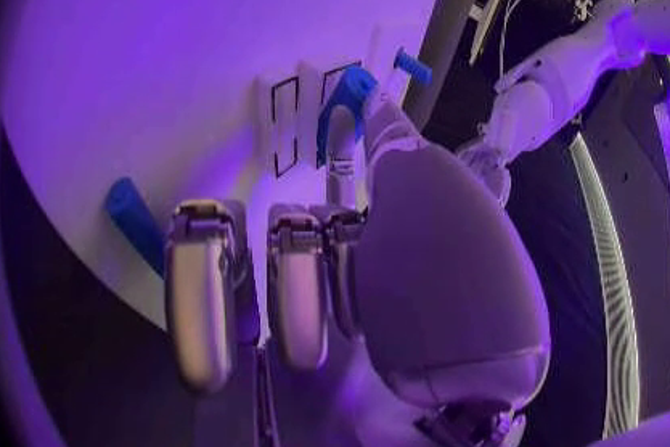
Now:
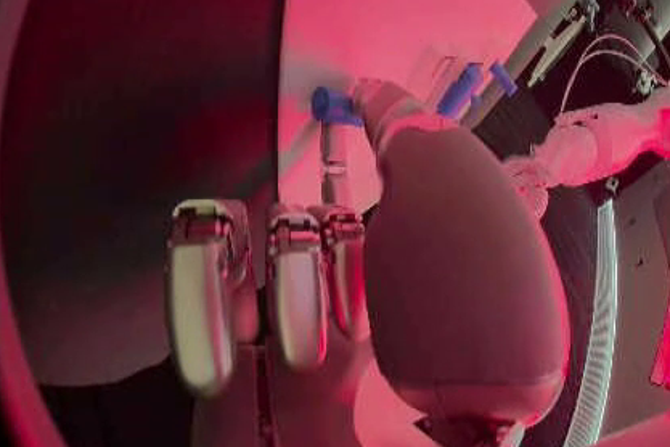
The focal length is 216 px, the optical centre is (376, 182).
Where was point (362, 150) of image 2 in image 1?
hidden
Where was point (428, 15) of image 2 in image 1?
[219, 49]
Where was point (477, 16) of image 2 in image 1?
[328, 7]
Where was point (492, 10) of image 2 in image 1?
out of view
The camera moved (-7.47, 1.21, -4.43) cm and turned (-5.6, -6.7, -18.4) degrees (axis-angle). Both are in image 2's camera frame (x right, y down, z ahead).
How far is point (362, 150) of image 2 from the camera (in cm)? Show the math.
Same point in image 1: hidden, so can't triangulate
Depth: about 19.9 cm
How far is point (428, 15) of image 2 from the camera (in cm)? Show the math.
Same point in image 1: (219, 49)
Lens distortion: too large to triangulate
Depth: about 12.0 cm
